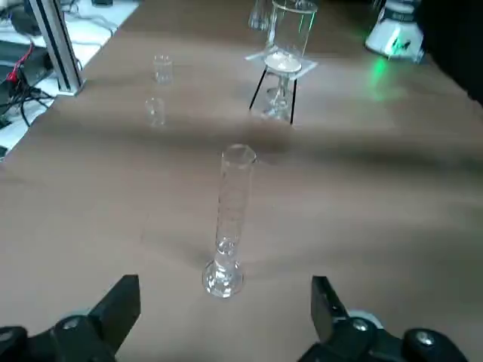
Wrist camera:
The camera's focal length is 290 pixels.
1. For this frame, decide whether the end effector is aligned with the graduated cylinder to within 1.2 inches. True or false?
True
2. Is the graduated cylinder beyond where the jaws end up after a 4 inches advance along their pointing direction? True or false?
True
